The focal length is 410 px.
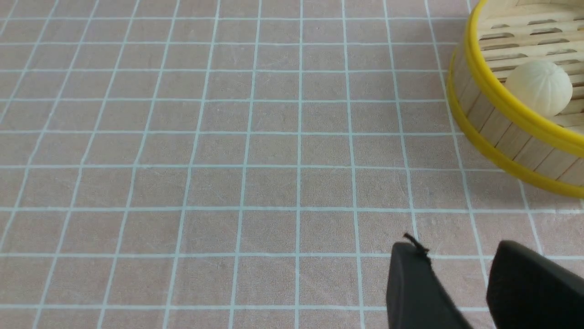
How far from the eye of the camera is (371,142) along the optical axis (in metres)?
0.38

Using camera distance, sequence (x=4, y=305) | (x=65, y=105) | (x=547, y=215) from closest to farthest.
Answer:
(x=4, y=305) → (x=547, y=215) → (x=65, y=105)

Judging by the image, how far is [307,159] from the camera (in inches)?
14.56

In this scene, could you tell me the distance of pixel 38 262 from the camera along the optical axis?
0.32m

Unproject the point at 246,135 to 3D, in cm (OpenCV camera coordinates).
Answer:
(-4.5, -3.2, 38.4)

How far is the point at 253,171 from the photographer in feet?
1.19

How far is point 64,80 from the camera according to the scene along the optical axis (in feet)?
1.38

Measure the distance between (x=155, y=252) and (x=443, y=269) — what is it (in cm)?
22.4

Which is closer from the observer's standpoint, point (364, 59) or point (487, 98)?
point (487, 98)

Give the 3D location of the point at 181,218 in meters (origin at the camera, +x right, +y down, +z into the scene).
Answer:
(-0.093, 0.040, 0.341)

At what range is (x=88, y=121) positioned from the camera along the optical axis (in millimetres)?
394

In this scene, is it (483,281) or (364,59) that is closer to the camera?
(483,281)

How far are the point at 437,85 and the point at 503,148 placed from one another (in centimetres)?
9.9

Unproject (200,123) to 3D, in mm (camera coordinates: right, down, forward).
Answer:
(-90, -44, 392)

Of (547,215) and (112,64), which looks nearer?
(547,215)

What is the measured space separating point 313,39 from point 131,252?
0.28m

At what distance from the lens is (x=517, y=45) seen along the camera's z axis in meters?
0.40

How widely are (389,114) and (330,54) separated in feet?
0.32

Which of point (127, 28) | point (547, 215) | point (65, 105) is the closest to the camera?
point (547, 215)

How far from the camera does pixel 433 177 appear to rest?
1.179 ft

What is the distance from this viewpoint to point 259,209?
1.131 ft

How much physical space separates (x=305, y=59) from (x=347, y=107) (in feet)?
0.25

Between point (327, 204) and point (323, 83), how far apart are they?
13.6 centimetres
